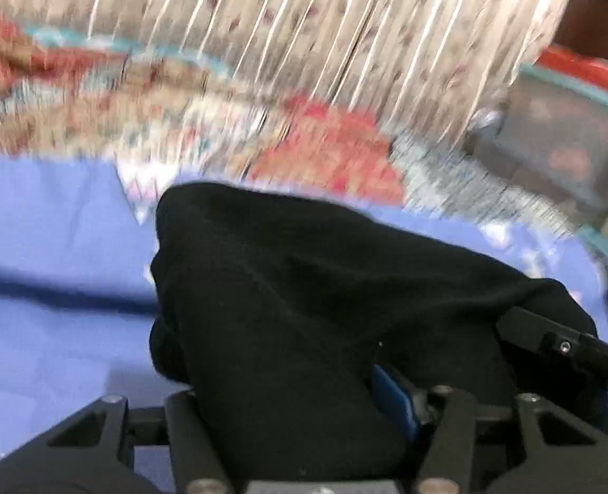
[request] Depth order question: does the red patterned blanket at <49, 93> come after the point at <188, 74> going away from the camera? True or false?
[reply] false
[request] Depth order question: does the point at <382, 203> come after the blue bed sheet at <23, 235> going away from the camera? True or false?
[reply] true
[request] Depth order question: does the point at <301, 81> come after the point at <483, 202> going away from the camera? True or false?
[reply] true
